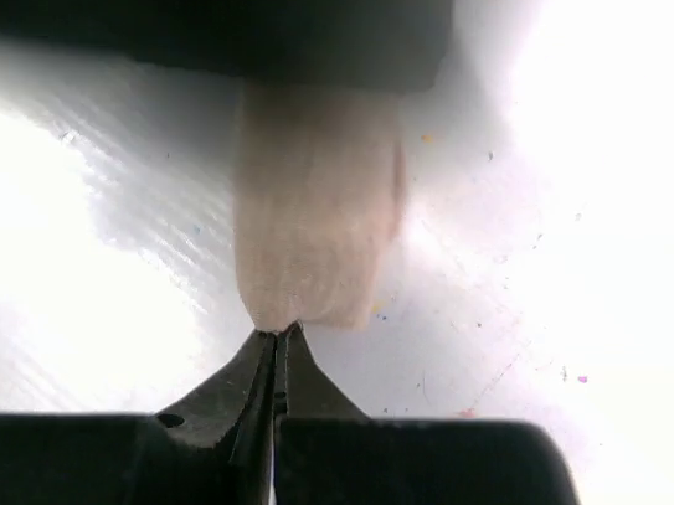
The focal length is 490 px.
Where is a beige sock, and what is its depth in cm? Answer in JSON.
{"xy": [320, 163], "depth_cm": 16.0}
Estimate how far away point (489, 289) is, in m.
0.162
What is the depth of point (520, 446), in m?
0.032
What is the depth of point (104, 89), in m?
0.159
